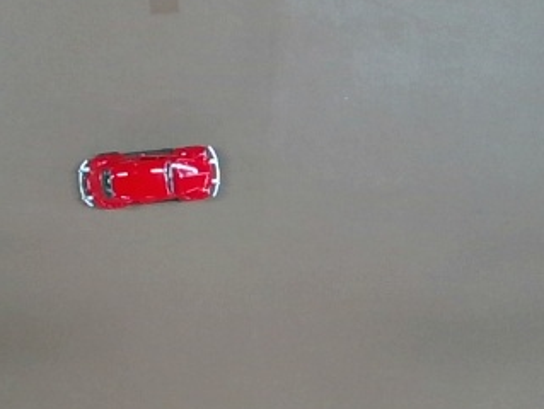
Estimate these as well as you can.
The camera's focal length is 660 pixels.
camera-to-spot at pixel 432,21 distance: 58.9 cm
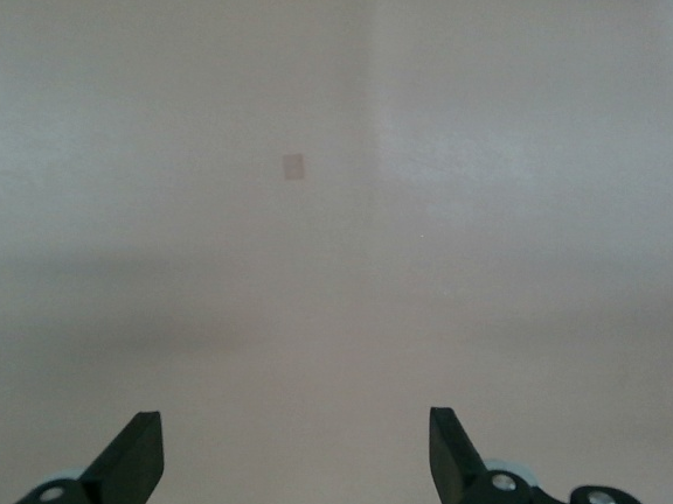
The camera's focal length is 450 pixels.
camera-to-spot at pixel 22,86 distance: 50.3 cm
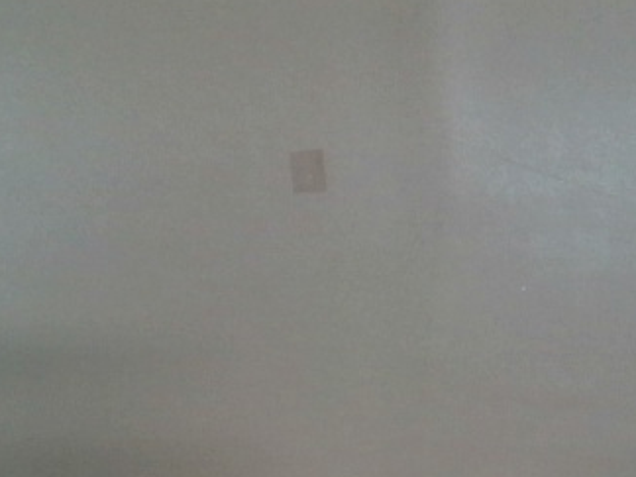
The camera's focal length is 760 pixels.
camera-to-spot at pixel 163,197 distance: 55.4 cm
